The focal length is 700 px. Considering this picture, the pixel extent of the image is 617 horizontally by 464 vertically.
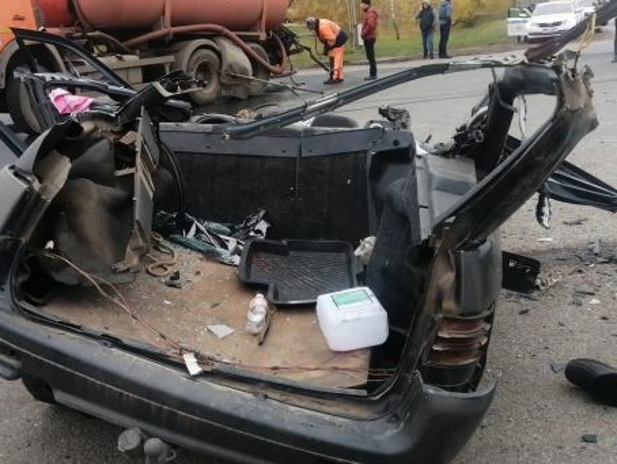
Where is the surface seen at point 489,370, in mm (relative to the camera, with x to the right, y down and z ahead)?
(862, 660, 3330)

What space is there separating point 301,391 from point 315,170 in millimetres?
1702

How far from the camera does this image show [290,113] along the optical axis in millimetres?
2992

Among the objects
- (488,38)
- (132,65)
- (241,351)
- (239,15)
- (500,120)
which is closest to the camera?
(241,351)

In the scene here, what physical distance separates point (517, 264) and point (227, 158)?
1721 millimetres

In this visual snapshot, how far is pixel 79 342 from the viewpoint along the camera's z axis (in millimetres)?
2327

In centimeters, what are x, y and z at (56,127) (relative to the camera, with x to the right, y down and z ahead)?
(-93, -38, 261)

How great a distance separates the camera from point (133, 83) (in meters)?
13.1

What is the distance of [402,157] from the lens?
11.9 feet

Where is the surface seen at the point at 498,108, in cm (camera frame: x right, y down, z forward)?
(90, -59, 339)

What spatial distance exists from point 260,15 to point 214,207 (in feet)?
43.3

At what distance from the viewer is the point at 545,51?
2893 millimetres

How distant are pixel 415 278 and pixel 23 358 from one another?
1.40m

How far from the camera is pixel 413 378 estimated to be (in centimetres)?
216

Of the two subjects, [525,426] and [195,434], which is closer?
[195,434]

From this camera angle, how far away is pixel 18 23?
1167cm

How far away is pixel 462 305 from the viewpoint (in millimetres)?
2123

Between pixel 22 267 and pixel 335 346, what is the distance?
1231mm

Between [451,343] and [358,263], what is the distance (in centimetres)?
128

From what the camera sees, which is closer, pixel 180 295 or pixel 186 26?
pixel 180 295

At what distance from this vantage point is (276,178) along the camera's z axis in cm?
380

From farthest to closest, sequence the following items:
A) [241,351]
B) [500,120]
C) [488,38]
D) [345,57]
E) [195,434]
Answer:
[488,38] → [345,57] → [500,120] → [241,351] → [195,434]

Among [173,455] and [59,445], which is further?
[59,445]
